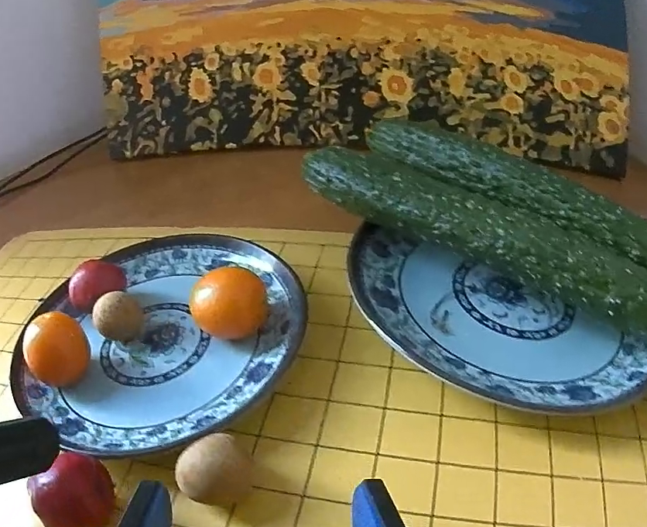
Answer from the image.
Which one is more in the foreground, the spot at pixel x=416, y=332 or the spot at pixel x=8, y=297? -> the spot at pixel x=416, y=332
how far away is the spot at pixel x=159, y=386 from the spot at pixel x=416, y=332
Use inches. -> approx. 4.6 inches
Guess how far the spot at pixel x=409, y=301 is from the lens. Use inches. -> approx. 9.1 inches
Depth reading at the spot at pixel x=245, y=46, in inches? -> approx. 15.6 inches
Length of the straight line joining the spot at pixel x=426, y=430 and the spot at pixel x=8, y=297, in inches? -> approx. 10.6 inches
